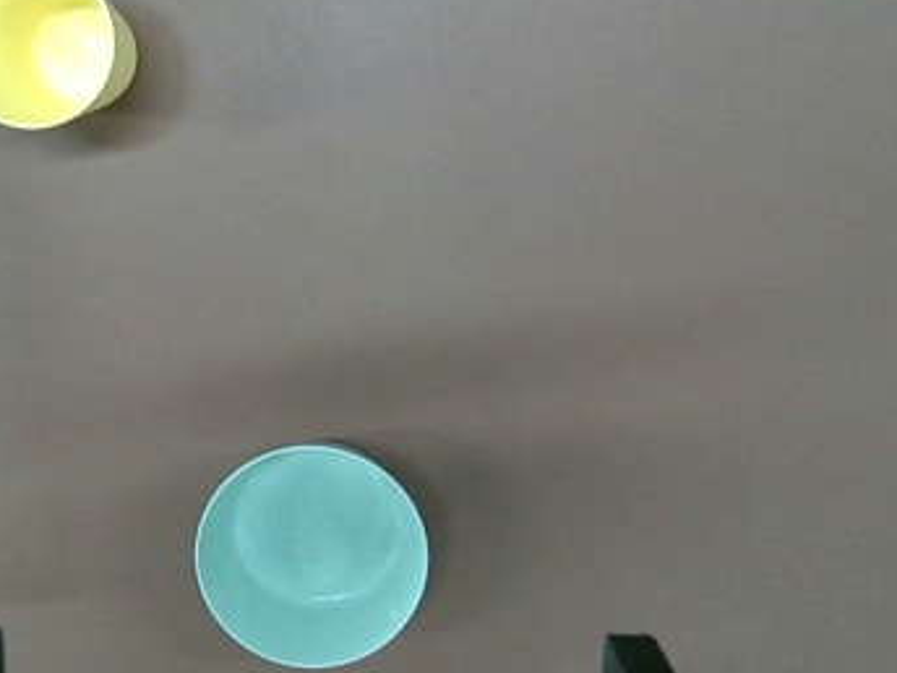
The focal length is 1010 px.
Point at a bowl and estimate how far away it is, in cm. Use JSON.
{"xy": [311, 554], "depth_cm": 57.0}
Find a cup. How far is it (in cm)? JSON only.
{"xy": [32, 40], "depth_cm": 52.4}
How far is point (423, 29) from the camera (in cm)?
52.3
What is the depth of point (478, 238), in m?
0.540
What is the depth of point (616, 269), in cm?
54.1
